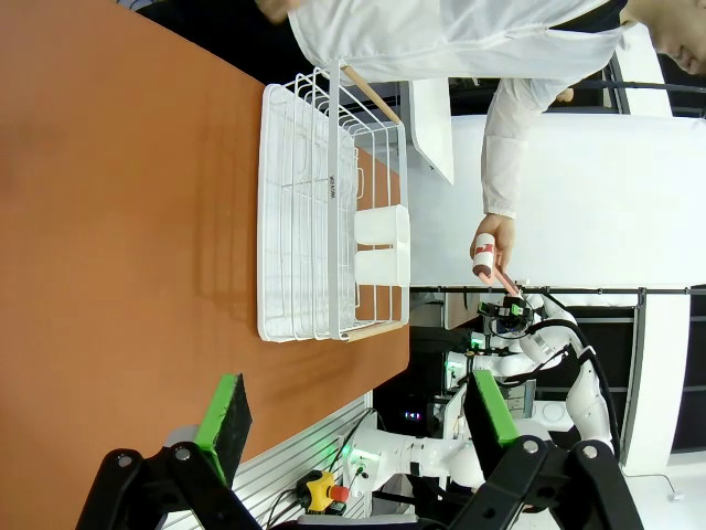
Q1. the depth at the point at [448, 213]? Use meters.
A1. About 2.098 meters.

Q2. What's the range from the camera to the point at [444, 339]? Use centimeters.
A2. I'd say 182.0 centimeters.

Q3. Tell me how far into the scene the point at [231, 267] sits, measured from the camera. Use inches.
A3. 20.3 inches or so.

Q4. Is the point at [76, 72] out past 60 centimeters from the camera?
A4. No

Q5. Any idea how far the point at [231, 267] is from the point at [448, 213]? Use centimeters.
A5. 174.8 centimeters

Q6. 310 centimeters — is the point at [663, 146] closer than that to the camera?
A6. Yes

